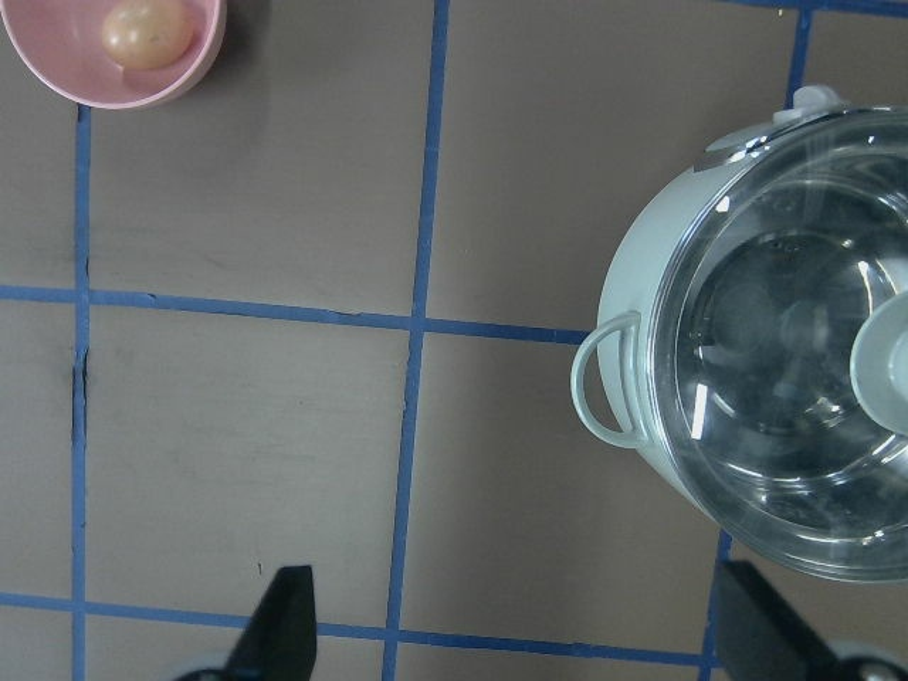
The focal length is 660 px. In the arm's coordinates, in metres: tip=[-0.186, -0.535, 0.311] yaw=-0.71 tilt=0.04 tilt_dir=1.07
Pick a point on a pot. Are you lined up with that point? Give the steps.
Pot: at (639, 270)
Going straight down, the gripper lands at: (481, 388)
Offset right in the picture ≈ 0.086 m
Offset up in the picture ≈ 0.079 m
Picture right, in the arm's axes = (cos(yaw), sin(yaw)) = (cos(-0.71), sin(-0.71)) = (0.758, -0.652)
Picture up, in the arm's axes = (-sin(yaw), cos(yaw)) = (0.652, 0.758)
Move = offset right × picture right + offset up × picture up = 0.086 × (0.758, -0.652) + 0.079 × (0.652, 0.758) = (0.117, 0.004) m
New position = tip + move = (-0.186, -0.535) + (0.117, 0.004) = (-0.069, -0.531) m
Distance to move = √(0.117² + 0.004²) = 0.117 m
Lined up (within 0.02 m)? 0.117 ≥ 0.02, so no
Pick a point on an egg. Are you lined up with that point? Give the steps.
Egg: at (145, 30)
Going straight down, the gripper lands at: (481, 388)
Offset right in the picture ≈ -0.210 m
Offset up in the picture ≈ 0.238 m
Picture right, in the arm's axes = (cos(yaw), sin(yaw)) = (cos(-0.71), sin(-0.71)) = (0.758, -0.652)
Picture up, in the arm's axes = (-sin(yaw), cos(yaw)) = (0.652, 0.758)
Move = offset right × picture right + offset up × picture up = -0.210 × (0.758, -0.652) + 0.238 × (0.652, 0.758) = (-0.004, 0.317) m
New position = tip + move = (-0.186, -0.535) + (-0.004, 0.317) = (-0.190, -0.218) m
Distance to move = √((-0.004)² + 0.317²) = 0.317 m
Lined up (within 0.02 m)? 0.317 ≥ 0.02, so no
